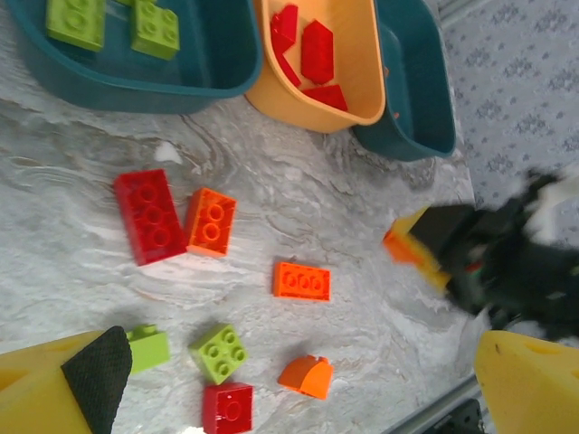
the on-screen vertical direction for getting the orange brick seen at (x=212, y=210) to the lime green brick seen at (x=220, y=353) is down
Distance to the camera of the orange brick seen at (x=212, y=210), compared with the orange tub seen at (x=350, y=18): closer.
In the image, the sideways direction away from the orange brick seen at (x=212, y=210) for the gripper is right.
Direction to move the gripper sideways, toward the lime green brick seen at (x=220, y=353): left.
With the orange tub seen at (x=350, y=18) as the reference, the orange brick seen at (x=212, y=210) lies to the left in the picture.
